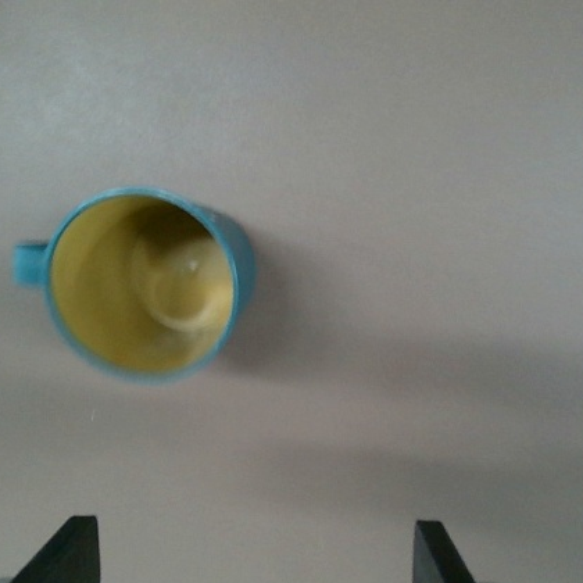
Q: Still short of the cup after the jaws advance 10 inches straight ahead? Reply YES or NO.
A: NO
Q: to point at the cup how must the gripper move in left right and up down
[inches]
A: 3.0 inches to the left and 3.1 inches up, then it's aligned.
